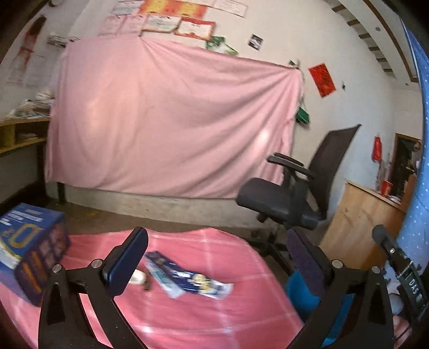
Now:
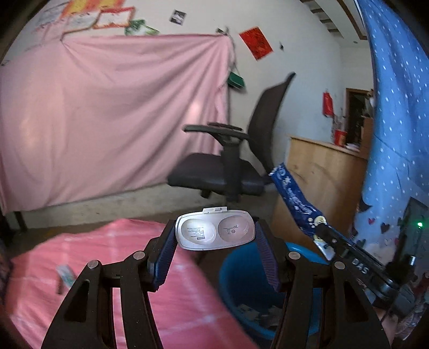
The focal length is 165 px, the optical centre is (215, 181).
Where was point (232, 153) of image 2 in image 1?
[300, 188]
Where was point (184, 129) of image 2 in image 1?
[267, 159]
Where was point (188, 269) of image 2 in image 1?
[271, 278]
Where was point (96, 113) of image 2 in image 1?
[170, 117]
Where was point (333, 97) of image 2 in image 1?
[383, 142]
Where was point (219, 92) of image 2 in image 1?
[287, 125]
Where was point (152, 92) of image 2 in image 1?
[227, 111]
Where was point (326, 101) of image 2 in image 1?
[376, 146]
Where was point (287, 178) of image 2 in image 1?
moved
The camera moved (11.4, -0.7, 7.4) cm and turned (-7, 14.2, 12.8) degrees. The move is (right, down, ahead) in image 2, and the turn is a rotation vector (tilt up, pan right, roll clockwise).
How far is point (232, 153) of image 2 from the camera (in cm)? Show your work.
Same point in image 1: (300, 188)
Lens distortion: too large to triangulate
Depth ≈ 54.2 cm
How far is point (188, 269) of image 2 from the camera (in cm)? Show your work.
Same point in image 1: (271, 278)
Lens distortion: too large to triangulate
Depth ≈ 23.0 cm
